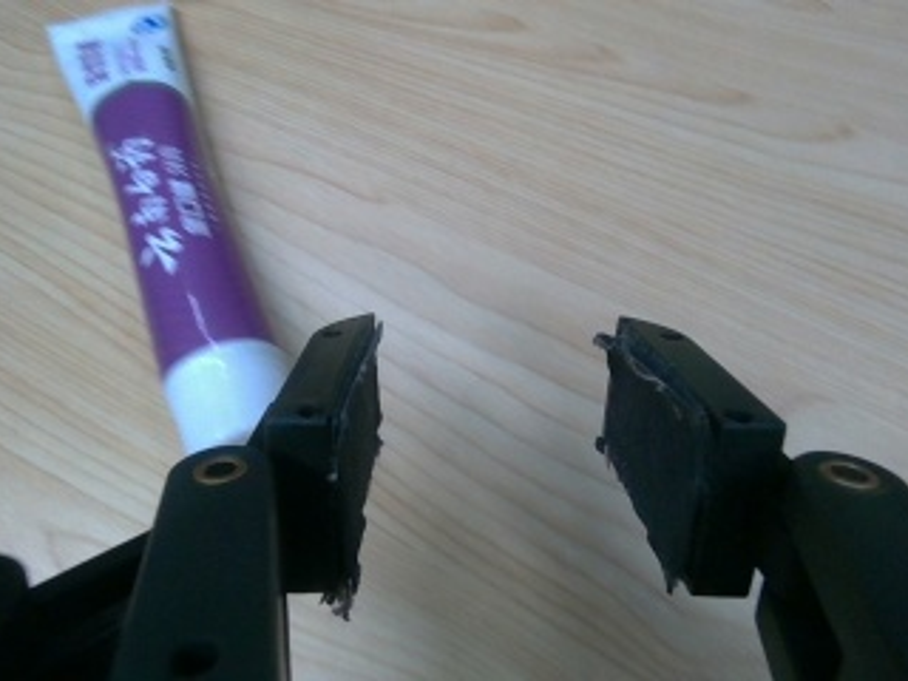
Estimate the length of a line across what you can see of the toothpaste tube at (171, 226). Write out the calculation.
Actual span ≈ 2.6 cm
Edges: (128, 240), (222, 210)
Span in pixels = √((222 - 128)² + (240 - 210)²) = 99 px
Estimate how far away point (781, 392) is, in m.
0.16
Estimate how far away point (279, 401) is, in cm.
7.9
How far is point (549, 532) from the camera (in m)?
0.15
